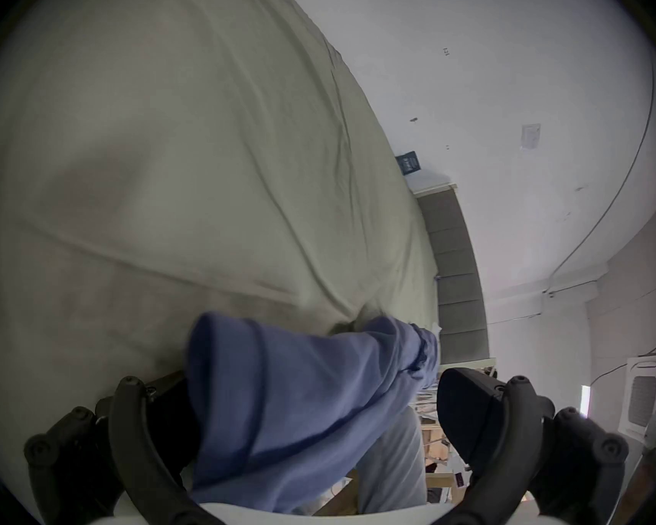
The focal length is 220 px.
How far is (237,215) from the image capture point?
114mm

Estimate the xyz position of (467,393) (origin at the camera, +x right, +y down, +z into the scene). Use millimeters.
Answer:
(53, 49, 61)

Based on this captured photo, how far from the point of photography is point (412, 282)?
63.9 centimetres

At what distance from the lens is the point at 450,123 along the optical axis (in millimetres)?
931

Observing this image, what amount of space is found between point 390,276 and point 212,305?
361 millimetres

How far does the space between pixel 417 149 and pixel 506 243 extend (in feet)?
5.415

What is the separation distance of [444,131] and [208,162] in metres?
1.349

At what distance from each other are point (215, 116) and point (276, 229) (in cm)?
8.5

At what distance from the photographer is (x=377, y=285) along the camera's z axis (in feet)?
1.050

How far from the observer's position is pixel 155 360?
0.202ft

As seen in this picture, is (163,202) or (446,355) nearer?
(163,202)

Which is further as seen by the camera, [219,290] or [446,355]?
[446,355]

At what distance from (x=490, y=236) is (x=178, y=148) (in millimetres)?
2503

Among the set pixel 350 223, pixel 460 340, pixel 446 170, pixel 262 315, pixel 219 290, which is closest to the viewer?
pixel 219 290

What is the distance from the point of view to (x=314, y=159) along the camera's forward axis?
20.8 cm

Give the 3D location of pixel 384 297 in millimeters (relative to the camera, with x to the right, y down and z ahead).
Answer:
(92, 56, 342)

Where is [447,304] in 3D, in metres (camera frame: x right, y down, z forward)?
(0.654, 0.227, 1.060)

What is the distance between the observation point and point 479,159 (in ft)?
3.644

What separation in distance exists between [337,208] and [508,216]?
222.0 centimetres

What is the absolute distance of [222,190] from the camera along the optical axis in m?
0.105

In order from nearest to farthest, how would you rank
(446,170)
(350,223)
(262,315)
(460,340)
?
(262,315)
(350,223)
(460,340)
(446,170)

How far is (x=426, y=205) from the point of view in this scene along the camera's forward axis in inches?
53.35

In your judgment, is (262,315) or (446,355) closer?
(262,315)
